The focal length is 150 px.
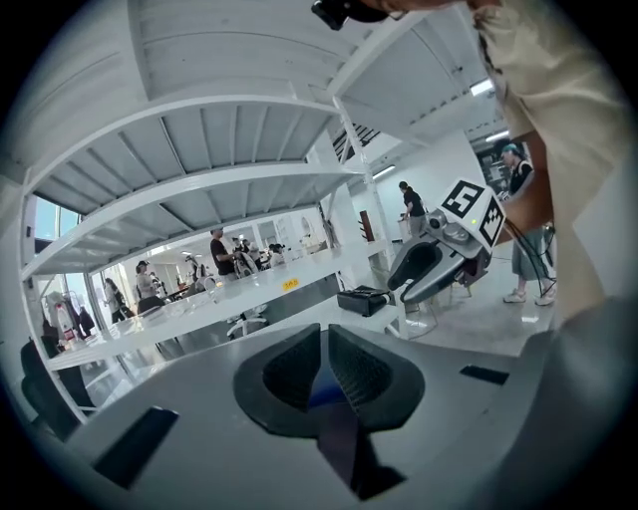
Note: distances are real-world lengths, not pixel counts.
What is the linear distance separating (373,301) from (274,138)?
1219 mm

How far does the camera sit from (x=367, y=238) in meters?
4.379

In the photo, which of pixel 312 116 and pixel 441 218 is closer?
pixel 441 218

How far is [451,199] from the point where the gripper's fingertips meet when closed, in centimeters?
23.4

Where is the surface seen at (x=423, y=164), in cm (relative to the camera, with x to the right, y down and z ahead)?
(286.5, -255.9, 346.5)

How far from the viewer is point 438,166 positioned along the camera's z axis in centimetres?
320.0

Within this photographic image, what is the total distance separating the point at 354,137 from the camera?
0.752 metres

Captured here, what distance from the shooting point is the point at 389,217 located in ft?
15.465

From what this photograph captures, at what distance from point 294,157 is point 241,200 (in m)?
0.735

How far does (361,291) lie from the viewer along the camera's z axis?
0.962m

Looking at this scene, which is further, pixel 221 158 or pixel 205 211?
pixel 221 158

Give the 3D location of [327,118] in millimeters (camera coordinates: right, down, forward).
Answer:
(29, -879, 774)

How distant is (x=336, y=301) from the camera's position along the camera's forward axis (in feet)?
3.747

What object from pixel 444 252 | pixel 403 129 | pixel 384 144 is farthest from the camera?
pixel 384 144

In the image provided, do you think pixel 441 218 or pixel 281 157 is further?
pixel 281 157

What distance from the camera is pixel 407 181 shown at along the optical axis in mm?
3960

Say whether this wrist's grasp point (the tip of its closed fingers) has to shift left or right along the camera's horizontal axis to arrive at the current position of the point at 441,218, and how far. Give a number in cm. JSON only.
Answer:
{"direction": "right", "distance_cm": 16.5}

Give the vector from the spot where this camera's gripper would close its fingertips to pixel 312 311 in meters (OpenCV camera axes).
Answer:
(-0.085, 0.372, 0.964)

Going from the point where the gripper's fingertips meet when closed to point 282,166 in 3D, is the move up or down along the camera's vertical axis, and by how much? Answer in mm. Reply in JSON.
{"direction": "up", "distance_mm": 392}

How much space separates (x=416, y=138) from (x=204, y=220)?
427.8 centimetres

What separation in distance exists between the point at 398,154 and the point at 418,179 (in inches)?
36.68

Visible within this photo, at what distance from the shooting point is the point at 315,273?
1.837 ft

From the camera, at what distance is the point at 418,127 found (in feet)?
7.605

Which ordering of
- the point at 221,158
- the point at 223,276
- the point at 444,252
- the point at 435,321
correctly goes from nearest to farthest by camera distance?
the point at 444,252 → the point at 221,158 → the point at 435,321 → the point at 223,276

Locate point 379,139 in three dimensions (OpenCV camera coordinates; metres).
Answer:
(1.484, -3.015, 3.271)

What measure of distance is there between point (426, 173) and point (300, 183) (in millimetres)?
4538

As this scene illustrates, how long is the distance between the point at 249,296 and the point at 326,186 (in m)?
0.760
